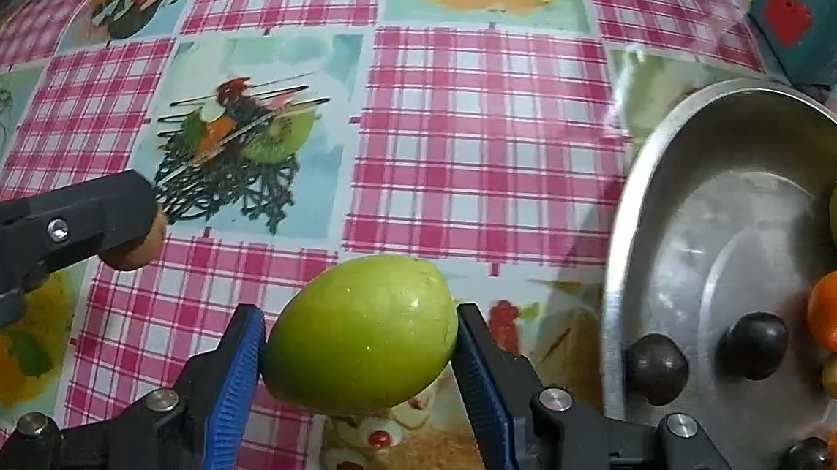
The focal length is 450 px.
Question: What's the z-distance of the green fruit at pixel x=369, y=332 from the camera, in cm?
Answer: Roughly 9.2 cm.

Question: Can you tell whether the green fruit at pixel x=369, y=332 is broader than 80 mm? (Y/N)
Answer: N.

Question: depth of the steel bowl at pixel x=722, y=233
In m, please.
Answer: Roughly 0.149 m.

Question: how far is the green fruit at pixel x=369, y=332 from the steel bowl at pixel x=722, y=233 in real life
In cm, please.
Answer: Roughly 17.1 cm.

